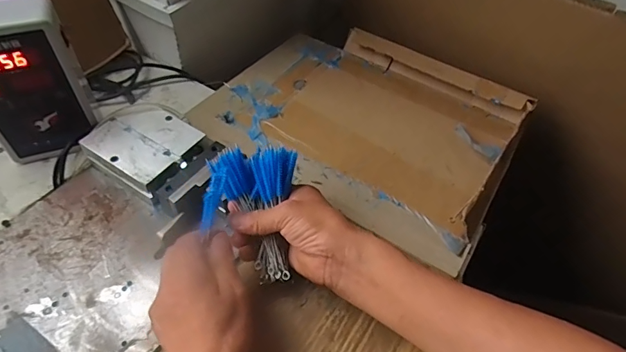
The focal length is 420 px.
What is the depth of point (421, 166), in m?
0.57
